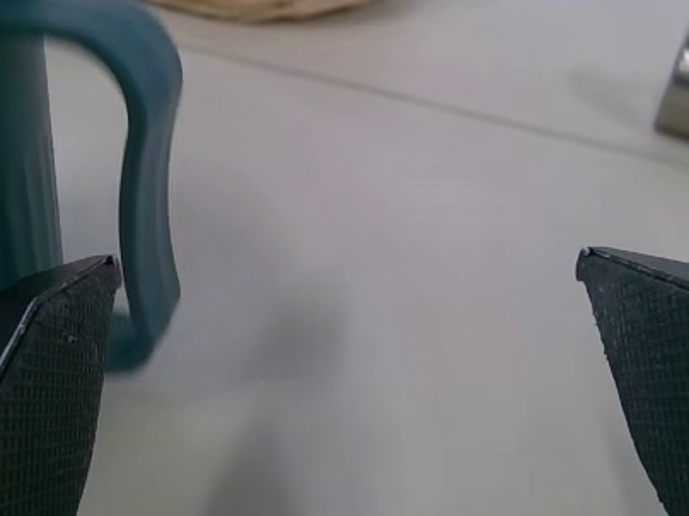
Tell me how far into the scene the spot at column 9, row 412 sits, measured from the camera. Roughly 0.062 m from the viewpoint.
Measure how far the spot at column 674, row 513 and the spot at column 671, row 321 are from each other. That's roughly 0.022 m.
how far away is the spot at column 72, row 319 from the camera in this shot Approximately 0.079 m.
